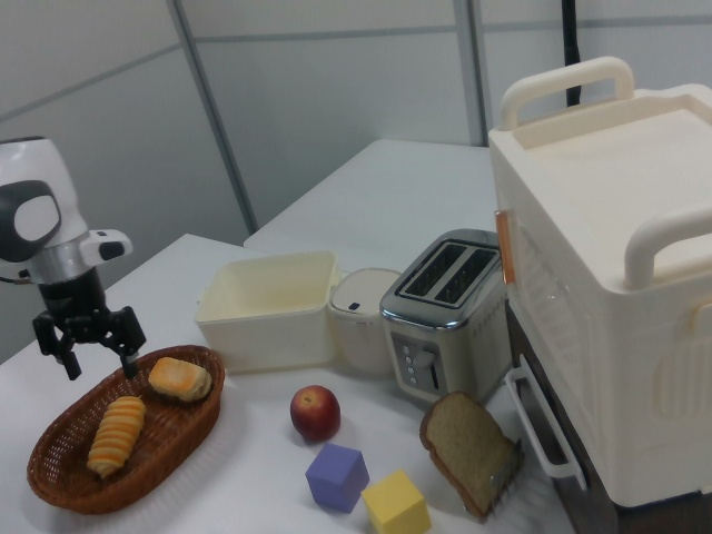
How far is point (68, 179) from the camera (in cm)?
85.5
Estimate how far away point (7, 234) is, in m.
0.74
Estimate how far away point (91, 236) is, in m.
0.89
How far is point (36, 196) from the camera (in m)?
0.78
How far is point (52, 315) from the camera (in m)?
0.89
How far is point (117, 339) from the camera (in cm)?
94.0
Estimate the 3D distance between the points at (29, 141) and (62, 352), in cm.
30.4
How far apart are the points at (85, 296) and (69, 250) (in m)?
0.07
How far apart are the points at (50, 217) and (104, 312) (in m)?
0.17
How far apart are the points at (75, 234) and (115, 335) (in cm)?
15.6
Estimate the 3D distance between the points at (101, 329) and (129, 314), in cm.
4.3
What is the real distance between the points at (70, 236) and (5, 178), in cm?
11.3
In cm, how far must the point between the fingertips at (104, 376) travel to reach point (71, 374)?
4.6
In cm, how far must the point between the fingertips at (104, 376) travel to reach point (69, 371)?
4.8
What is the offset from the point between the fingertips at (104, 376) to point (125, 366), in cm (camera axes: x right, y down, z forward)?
4.1, -1.9, -3.0
